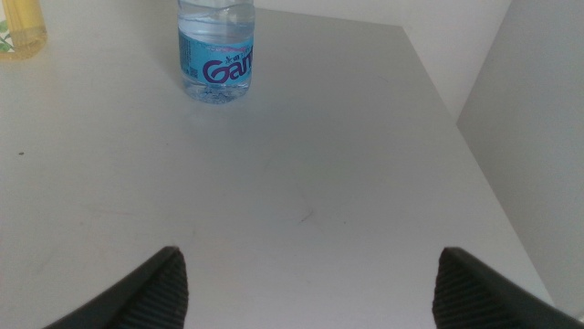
The end effector reaches the yellow bottle with its fingertips after moving 26.9 cm to the left, 5.7 cm up and 31.8 cm forward.
